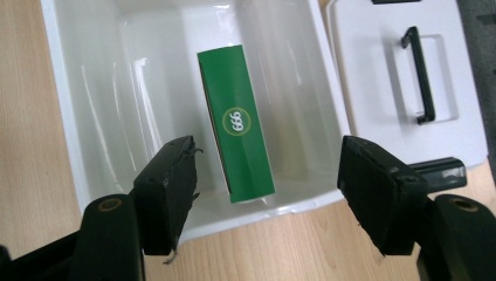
Give the black handle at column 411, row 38's coordinates in the camera frame, in centimeters, with axes x right, y down, z forward. (17.5, -10.9, 27.0)
